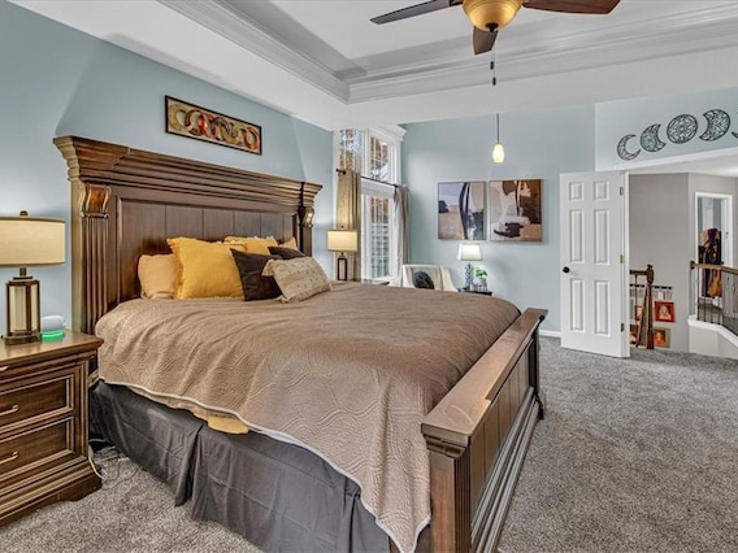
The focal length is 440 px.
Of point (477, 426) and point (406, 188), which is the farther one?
point (406, 188)

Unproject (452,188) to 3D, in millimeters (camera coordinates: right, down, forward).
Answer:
(1263, -1317, 6587)

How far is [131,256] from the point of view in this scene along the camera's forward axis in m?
3.01

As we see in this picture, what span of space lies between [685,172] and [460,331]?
22.9 ft

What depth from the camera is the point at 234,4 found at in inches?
111

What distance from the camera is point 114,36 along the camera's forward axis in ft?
9.42

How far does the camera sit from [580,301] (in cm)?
519

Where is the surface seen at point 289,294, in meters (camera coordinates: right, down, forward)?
(-0.51, 0.11, 2.84)

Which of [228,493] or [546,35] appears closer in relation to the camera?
[228,493]

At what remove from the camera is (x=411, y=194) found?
694cm

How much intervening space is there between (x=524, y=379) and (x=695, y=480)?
0.98 meters

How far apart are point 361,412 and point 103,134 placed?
103 inches

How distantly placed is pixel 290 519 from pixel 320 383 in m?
0.59

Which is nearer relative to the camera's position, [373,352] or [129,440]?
[373,352]

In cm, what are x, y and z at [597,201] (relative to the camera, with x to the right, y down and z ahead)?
(265, -87, 504)

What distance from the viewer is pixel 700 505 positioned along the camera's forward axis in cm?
206

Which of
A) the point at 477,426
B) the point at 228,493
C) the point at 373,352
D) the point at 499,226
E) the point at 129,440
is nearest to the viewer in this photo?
the point at 477,426

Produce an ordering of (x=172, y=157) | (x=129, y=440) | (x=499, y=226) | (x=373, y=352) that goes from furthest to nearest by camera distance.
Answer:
(x=499, y=226) > (x=172, y=157) > (x=129, y=440) > (x=373, y=352)

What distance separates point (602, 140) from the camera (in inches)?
210

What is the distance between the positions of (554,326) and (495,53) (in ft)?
12.7

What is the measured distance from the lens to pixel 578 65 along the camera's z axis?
3.15 meters

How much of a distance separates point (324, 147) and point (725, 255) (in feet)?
25.6

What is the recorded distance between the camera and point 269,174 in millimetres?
4229
